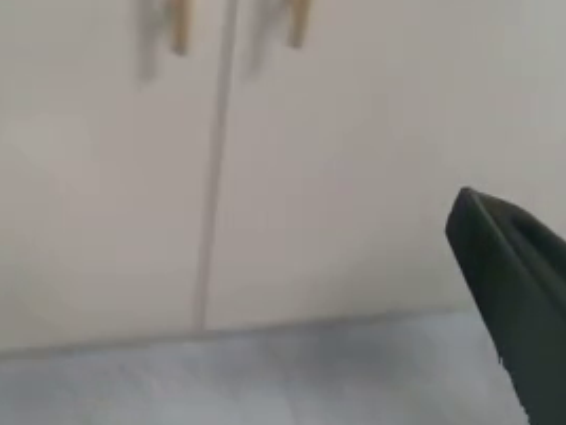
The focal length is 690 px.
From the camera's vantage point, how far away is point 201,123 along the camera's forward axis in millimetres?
555

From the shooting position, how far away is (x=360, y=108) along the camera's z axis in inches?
23.23

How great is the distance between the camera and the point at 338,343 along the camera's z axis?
97.6cm

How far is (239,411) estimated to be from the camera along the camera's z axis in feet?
2.915

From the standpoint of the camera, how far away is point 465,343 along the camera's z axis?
39.93 inches

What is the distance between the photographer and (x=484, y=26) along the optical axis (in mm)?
556

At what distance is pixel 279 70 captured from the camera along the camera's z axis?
53.3 centimetres

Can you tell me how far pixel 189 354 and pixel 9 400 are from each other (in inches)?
9.69

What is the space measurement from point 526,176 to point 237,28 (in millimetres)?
368

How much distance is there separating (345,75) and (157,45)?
15.3cm

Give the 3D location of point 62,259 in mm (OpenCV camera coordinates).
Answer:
(-217, 45, 649)

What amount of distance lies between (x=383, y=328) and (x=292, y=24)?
0.619 metres

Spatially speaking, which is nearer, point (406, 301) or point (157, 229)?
point (157, 229)

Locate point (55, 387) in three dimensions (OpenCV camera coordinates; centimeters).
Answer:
(-29.6, 22.9, 85.6)

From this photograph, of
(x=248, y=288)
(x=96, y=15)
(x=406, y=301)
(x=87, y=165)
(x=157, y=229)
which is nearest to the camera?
(x=96, y=15)

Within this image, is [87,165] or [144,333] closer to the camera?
[87,165]

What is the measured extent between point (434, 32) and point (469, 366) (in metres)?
0.582

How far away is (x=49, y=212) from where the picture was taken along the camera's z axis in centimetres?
59.2

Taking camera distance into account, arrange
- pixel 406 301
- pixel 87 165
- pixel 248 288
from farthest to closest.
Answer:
pixel 406 301 > pixel 248 288 > pixel 87 165

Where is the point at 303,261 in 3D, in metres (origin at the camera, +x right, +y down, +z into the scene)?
(0.018, 0.052, 0.757)

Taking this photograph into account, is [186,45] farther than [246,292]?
No

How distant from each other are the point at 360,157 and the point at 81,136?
250 mm

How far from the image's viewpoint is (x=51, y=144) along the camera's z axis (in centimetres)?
53.0
